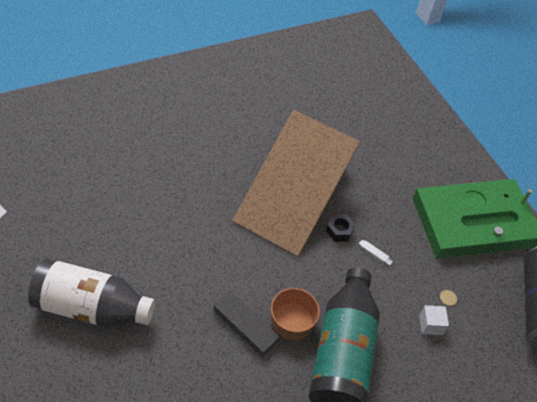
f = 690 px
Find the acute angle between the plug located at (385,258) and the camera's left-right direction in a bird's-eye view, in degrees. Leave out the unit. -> 38
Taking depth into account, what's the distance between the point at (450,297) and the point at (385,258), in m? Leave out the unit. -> 0.092
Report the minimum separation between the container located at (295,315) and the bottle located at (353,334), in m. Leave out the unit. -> 0.006
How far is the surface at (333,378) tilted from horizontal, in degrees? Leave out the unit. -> 20
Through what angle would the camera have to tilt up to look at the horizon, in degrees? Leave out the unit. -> 53
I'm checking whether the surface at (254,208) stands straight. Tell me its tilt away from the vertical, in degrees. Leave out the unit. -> 60
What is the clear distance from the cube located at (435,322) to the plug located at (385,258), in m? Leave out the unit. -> 0.073
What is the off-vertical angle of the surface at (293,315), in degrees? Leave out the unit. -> 90
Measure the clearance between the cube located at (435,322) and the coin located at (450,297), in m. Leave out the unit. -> 0.019
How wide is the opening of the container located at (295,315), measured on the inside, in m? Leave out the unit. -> 0.054
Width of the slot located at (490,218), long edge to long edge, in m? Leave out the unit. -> 0.018
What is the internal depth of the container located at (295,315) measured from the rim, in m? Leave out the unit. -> 0.029
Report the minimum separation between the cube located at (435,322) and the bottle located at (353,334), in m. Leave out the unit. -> 0.058
